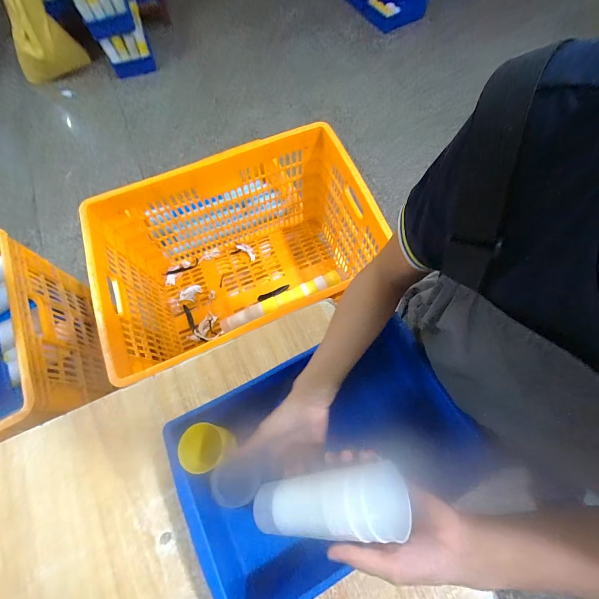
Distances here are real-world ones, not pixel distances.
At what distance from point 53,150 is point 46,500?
1774 millimetres

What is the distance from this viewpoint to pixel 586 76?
16.9cm

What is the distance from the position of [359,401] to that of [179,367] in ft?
1.097

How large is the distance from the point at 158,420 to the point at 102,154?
1686 mm

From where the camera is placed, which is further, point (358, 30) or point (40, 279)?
point (358, 30)

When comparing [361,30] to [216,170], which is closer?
[216,170]

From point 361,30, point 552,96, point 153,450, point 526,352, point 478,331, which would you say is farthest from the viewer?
point 361,30

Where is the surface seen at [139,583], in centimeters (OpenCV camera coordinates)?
(-23.9, 42.3, 44.4)

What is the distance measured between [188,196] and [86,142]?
128.7cm

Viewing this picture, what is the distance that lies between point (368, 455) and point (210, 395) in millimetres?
324

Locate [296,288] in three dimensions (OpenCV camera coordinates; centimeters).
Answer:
(-0.9, -3.4, 96.8)

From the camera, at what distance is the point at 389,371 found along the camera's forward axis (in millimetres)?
519

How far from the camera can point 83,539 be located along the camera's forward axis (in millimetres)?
465

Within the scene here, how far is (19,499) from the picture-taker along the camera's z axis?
47.9cm

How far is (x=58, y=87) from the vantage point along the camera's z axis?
67.29 inches

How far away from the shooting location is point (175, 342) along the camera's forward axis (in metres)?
0.934

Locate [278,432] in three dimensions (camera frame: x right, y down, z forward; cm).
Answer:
(-2.8, 17.3, 38.8)

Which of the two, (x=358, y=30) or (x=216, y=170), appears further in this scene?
(x=358, y=30)

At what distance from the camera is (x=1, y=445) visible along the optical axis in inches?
19.89

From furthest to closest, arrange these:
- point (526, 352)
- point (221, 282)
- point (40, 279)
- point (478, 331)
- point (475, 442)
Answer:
point (221, 282), point (40, 279), point (475, 442), point (478, 331), point (526, 352)

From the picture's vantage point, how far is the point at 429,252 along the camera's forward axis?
1.030 ft

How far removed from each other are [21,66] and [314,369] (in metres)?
2.398

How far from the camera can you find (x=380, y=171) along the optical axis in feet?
5.417
